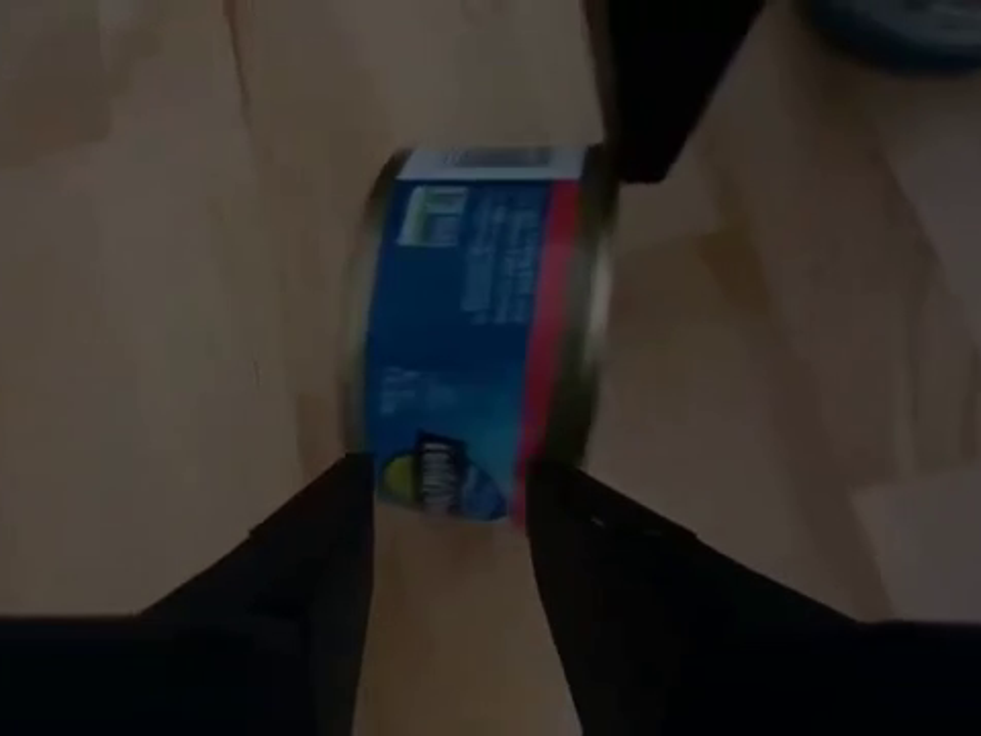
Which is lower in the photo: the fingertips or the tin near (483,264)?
The fingertips.
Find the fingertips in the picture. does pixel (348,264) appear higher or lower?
Higher.
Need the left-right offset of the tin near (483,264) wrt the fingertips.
0.3 centimeters to the right.
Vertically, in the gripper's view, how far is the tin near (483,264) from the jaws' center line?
3.5 centimeters up.
